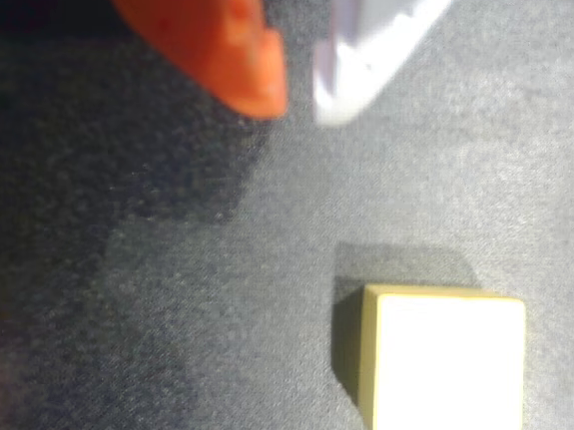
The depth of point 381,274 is 0.126 meters.
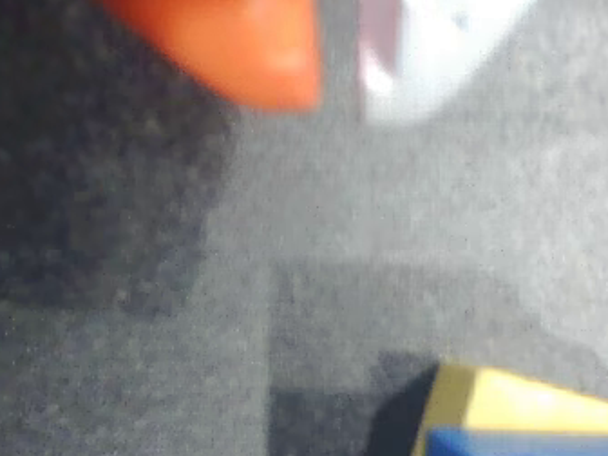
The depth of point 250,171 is 0.123 meters.
